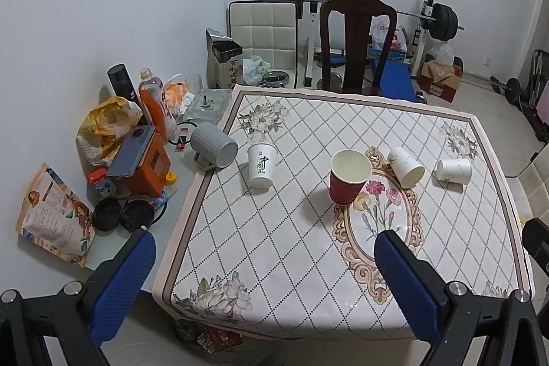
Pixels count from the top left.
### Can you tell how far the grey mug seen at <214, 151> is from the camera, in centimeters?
62.0

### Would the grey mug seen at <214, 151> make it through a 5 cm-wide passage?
no

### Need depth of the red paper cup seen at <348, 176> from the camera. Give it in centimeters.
50.9

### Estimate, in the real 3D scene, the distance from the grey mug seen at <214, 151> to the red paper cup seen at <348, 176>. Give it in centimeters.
30.9

